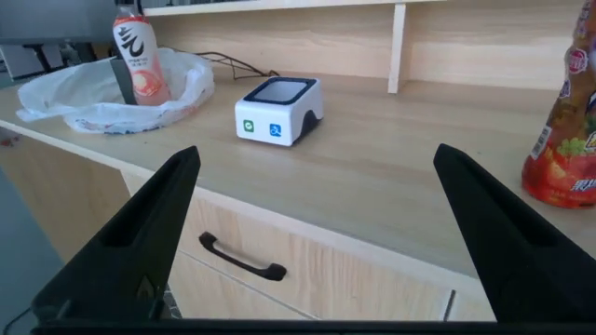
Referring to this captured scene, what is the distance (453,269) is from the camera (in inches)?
9.44

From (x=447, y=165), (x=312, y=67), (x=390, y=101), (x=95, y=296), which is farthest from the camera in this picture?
(x=312, y=67)

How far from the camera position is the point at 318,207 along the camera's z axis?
318 millimetres

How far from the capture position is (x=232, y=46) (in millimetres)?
876

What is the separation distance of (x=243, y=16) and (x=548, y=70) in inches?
26.91

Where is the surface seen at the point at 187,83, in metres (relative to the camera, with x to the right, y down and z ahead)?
(-0.223, -0.169, 0.618)

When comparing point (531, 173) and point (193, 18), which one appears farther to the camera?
point (193, 18)

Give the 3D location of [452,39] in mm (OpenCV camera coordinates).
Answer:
(297, -246, 589)

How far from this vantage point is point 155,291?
0.08 meters

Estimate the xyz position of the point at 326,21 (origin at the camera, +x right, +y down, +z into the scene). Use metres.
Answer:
(0.066, -0.334, 0.703)

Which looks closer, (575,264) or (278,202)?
(575,264)

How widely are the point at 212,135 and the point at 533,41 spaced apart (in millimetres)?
569

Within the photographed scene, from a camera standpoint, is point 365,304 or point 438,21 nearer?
point 365,304

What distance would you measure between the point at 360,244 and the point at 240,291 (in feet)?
0.85

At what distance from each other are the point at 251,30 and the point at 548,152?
733mm

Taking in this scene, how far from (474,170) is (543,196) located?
0.862 ft

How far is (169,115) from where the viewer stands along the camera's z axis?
53.7 centimetres

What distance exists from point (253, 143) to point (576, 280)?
41.2 cm

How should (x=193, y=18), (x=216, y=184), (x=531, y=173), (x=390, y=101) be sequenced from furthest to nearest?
(x=193, y=18)
(x=390, y=101)
(x=216, y=184)
(x=531, y=173)

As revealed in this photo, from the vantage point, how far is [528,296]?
2.82 inches

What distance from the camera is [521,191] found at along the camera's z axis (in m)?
0.31

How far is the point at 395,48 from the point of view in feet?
1.84

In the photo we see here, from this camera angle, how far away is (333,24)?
69.7 cm
